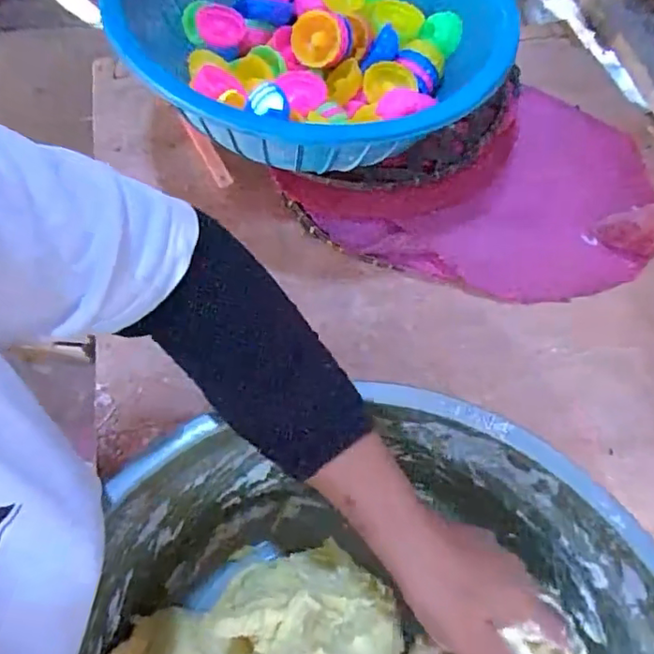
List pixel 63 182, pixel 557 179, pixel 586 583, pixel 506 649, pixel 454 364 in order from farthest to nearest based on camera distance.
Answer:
pixel 557 179
pixel 454 364
pixel 586 583
pixel 506 649
pixel 63 182

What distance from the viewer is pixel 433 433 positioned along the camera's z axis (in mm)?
420

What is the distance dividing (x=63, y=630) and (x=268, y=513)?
270mm

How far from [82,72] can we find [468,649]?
1020 millimetres

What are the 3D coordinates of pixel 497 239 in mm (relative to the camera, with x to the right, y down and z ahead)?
(193, -102, 654)

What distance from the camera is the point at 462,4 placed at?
65.9cm

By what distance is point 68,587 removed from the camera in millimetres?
268

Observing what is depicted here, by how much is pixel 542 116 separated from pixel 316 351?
1.827ft

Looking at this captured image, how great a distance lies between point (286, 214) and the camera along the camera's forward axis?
65.5cm

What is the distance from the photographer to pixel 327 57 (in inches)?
24.79

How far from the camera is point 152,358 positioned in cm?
56.8

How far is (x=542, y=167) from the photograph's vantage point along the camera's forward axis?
2.292 ft

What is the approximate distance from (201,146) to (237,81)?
94 millimetres

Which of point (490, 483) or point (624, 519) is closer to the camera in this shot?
point (624, 519)

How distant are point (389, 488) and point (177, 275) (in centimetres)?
17.3

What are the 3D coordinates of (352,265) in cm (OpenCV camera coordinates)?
(2.8, -7.1, 63.9)

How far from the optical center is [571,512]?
1.317ft

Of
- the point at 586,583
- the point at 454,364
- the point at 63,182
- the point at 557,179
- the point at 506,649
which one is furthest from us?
the point at 557,179

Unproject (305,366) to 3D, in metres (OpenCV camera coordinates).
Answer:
(-0.014, 0.024, 0.372)

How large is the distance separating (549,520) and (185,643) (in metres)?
0.27

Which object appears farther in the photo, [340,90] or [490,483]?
[340,90]

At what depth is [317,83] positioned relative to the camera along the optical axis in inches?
24.65

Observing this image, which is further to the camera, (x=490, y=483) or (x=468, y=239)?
(x=468, y=239)
